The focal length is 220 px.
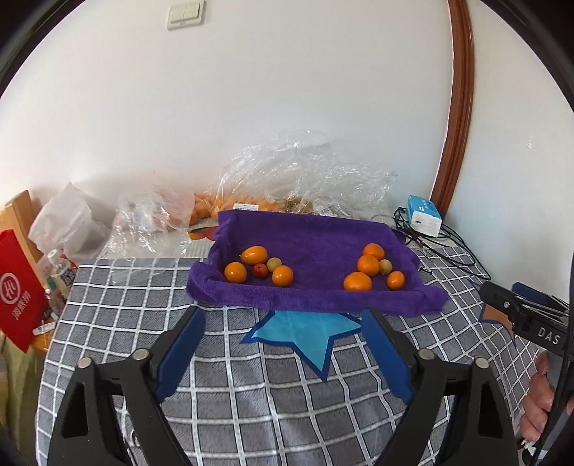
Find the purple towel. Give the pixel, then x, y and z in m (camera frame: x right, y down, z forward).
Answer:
(315, 237), at (0.063, -0.023, 0.436)

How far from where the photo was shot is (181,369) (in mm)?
75

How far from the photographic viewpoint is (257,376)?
0.692ft

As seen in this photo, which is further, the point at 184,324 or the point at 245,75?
the point at 245,75

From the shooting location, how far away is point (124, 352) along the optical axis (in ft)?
0.666

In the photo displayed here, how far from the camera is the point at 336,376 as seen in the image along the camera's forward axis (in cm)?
21.8

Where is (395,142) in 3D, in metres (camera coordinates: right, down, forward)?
(0.316, -0.302, 0.514)

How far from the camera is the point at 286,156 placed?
1.530 ft

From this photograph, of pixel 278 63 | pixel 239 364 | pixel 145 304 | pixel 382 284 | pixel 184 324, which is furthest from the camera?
pixel 278 63

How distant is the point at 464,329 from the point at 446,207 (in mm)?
514

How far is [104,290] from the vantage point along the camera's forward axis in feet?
0.875

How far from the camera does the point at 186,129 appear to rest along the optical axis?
42.6 centimetres

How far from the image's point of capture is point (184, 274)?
324 millimetres

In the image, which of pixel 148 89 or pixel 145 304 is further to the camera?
pixel 148 89

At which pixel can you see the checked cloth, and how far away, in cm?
(221, 391), 19.3 cm

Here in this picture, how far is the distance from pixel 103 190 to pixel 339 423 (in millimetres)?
722

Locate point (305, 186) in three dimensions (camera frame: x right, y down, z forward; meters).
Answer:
(0.051, -0.147, 0.502)

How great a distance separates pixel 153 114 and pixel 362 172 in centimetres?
51.8

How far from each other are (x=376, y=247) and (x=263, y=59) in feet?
1.553
